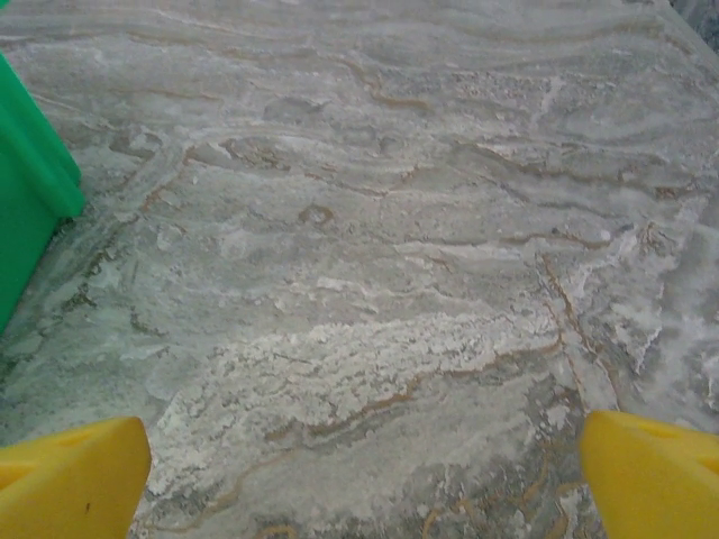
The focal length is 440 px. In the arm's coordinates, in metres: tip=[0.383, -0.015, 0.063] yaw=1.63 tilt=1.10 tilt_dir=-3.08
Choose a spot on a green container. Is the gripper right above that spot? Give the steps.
Green container: pixel (41, 193)
Where the gripper would land: (365, 483)
Offset right in the picture ≈ -0.125 m
Offset up in the picture ≈ 0.099 m
Picture right, in the arm's axes = (cos(yaw), sin(yaw)) = (cos(1.63), sin(1.63)) = (-0.059, 0.998)
Picture up, in the arm's axes = (-sin(yaw), cos(yaw)) = (-0.998, -0.059)
Move = offset right × picture right + offset up × picture up = -0.125 × (-0.059, 0.998) + 0.099 × (-0.998, -0.059) = (-0.091, -0.131) m
New position = tip + move = (0.383, -0.015) + (-0.091, -0.131) = (0.292, -0.146) m
Length of the move = √((-0.091)² + (-0.131)²) = 0.160 m
Lined up (within 0.02 m)? 0.160 ≥ 0.02, so no
